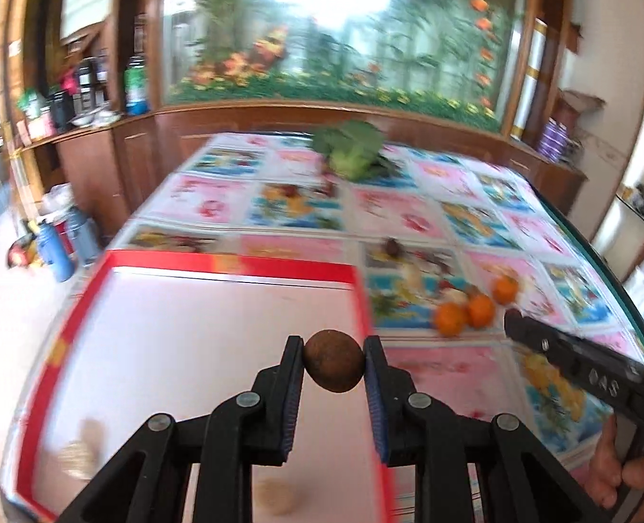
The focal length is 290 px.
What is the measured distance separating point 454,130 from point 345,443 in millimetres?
1422

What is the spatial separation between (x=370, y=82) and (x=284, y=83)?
0.393m

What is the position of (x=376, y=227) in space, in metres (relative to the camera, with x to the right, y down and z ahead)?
(0.072, -0.045, 0.384)

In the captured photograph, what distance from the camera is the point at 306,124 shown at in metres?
1.206

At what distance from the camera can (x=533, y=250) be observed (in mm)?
387

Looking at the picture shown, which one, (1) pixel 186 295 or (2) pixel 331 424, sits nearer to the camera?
(2) pixel 331 424

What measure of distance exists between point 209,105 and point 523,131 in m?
1.691

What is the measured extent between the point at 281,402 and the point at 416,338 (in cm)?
20.2

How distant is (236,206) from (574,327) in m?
0.487

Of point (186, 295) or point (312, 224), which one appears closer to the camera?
point (186, 295)

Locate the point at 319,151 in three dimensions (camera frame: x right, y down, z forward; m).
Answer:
(-0.006, -0.194, 0.494)

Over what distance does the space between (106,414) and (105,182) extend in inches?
58.18

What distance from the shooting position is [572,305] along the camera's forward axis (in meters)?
0.294

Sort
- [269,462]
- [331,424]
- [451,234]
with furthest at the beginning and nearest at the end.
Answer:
[451,234]
[331,424]
[269,462]

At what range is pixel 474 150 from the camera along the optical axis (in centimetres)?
126.6

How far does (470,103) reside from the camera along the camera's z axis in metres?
1.205

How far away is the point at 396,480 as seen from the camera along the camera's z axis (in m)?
0.152

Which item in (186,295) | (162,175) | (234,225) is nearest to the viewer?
(186,295)

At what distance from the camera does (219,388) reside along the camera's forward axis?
192 mm

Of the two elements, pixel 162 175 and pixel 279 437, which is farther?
pixel 162 175

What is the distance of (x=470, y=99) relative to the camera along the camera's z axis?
3.925 ft

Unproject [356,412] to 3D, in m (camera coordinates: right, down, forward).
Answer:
(0.024, 0.108, 0.190)

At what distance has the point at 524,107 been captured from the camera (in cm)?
121.2
